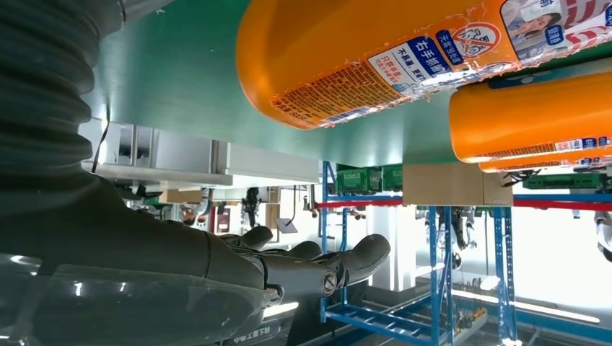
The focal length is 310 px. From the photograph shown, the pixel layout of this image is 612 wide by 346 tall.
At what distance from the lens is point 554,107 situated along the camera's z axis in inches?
9.70

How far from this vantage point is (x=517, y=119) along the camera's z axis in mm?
264
